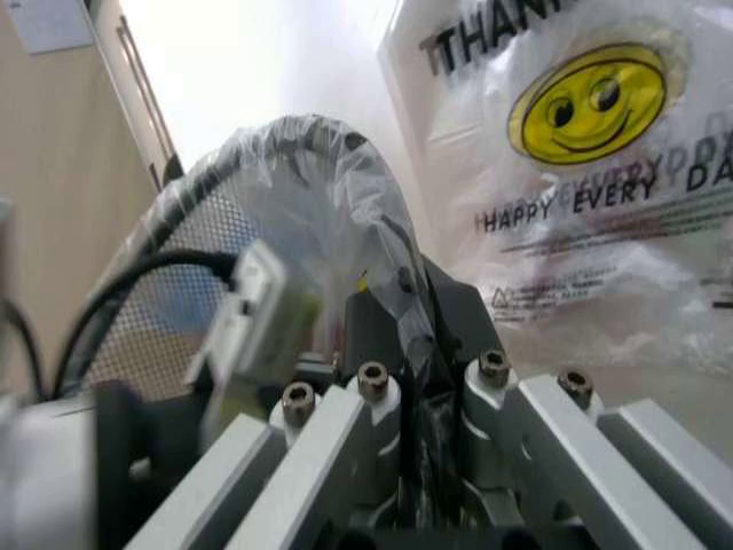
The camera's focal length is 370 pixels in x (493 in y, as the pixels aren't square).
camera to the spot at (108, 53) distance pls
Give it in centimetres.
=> Depth: 202 cm.
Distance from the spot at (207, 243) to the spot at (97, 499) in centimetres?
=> Roughly 10 cm.
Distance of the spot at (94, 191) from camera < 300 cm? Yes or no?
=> yes
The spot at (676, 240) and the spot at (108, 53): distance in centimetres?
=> Straight line: 256 cm.
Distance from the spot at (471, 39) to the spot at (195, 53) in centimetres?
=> Best guess: 54 cm.
